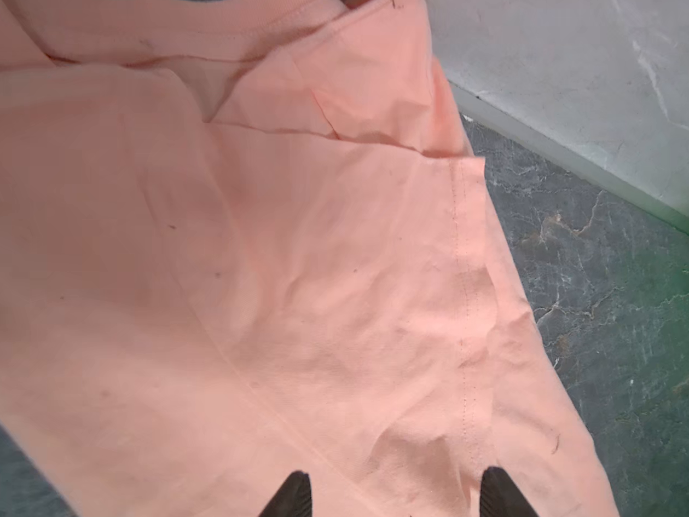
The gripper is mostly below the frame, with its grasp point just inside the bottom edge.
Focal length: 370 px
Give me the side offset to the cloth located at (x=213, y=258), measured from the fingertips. Left: 78 millimetres.
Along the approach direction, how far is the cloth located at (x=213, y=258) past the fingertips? 88 millimetres.
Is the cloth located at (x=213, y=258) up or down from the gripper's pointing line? Up.
